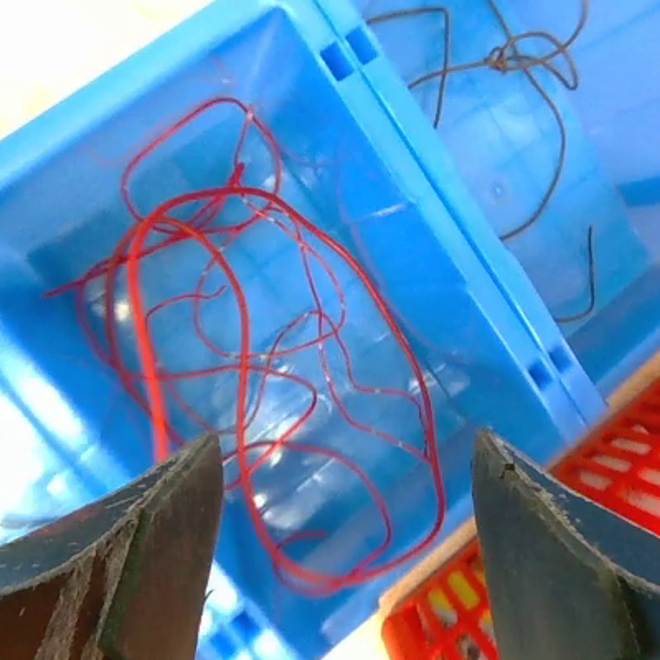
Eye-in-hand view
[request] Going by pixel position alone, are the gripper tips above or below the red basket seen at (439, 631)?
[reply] above
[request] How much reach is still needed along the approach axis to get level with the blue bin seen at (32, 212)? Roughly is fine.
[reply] roughly 0.11 meters
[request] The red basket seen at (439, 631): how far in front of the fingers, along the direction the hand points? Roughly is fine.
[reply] roughly 0.02 meters
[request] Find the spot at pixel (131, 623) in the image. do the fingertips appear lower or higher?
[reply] higher
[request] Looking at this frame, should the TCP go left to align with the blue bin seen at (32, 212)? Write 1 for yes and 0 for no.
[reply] 1
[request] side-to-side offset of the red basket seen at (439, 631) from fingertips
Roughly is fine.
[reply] right by 0.04 meters
